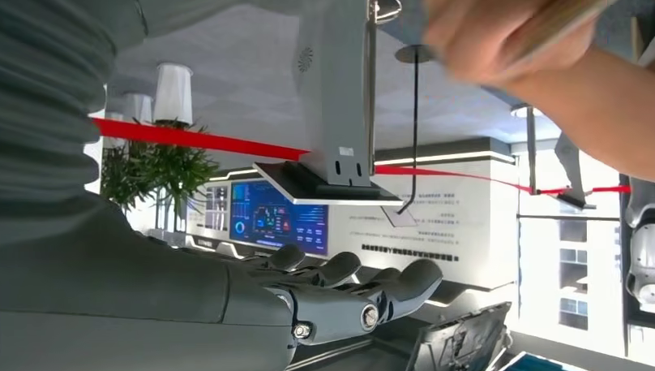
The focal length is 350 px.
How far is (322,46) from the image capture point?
1.253 meters

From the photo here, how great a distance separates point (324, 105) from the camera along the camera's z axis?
124.4cm

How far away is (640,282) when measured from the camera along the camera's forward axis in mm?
1254

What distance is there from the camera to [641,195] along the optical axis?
4.187 feet

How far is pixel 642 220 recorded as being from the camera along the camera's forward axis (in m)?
1.266

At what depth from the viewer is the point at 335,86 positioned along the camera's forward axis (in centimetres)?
128.3

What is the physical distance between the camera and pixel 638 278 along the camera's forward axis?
125.6 centimetres
